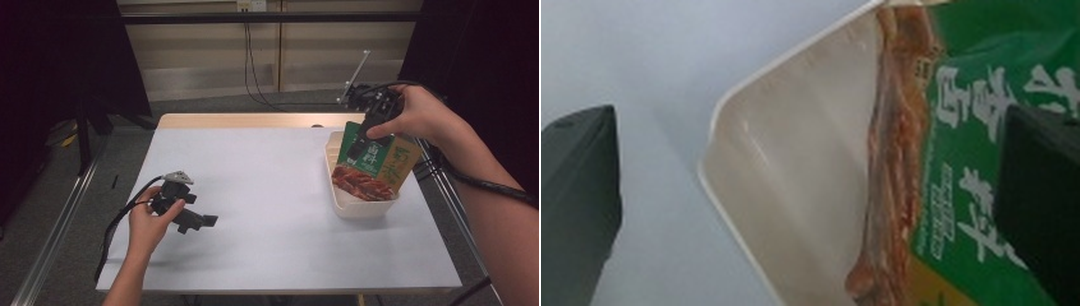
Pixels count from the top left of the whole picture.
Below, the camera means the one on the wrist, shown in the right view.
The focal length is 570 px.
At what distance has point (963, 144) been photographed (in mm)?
196

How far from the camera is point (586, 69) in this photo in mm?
313

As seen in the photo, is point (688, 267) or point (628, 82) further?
point (688, 267)

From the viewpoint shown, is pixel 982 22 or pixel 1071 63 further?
pixel 982 22

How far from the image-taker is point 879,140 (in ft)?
0.963

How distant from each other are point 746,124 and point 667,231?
0.080m

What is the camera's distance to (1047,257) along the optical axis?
9.2 centimetres

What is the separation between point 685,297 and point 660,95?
12.1 centimetres

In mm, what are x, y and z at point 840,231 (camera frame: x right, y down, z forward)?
(16, 44, 335)

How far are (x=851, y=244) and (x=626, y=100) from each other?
0.154 metres

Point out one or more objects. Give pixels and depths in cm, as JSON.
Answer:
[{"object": "tray", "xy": [780, 174], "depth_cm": 32.8}]

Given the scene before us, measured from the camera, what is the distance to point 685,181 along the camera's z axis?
0.328 metres

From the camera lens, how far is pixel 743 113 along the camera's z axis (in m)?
0.319

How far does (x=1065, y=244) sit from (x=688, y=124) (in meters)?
0.259

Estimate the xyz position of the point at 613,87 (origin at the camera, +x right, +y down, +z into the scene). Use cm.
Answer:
(-11.4, -3.8, 31.5)

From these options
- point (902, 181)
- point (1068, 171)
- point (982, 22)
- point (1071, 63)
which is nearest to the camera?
point (1068, 171)

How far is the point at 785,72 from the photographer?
1.033 ft

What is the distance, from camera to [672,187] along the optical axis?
0.328 meters
